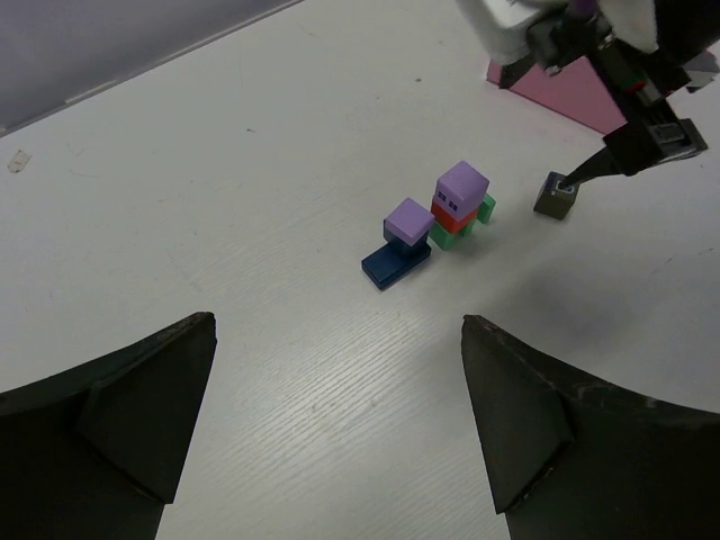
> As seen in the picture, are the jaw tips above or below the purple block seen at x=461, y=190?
below
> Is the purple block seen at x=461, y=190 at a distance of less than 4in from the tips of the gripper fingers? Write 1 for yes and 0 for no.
0
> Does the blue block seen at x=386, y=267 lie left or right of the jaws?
right
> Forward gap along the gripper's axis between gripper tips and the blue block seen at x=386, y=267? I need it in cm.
17.6cm
